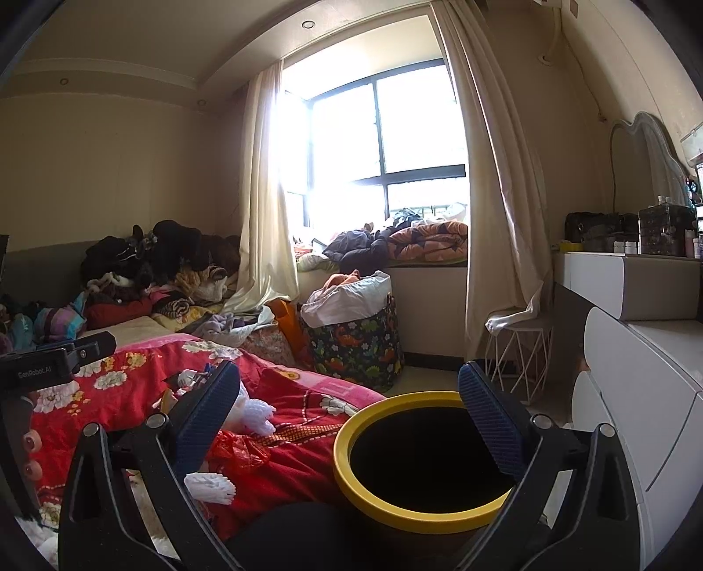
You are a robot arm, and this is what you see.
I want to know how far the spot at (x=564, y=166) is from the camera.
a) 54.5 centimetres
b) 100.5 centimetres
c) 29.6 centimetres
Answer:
b) 100.5 centimetres
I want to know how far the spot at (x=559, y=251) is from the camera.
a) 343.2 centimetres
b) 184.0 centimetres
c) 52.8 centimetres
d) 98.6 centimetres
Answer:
d) 98.6 centimetres
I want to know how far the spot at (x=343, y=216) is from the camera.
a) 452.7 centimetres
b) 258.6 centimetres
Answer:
b) 258.6 centimetres
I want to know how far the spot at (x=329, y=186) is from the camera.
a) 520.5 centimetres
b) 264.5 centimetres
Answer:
b) 264.5 centimetres
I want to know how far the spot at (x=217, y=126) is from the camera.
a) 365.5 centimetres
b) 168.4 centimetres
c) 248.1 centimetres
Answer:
c) 248.1 centimetres
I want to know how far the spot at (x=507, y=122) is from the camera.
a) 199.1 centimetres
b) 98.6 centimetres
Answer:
b) 98.6 centimetres
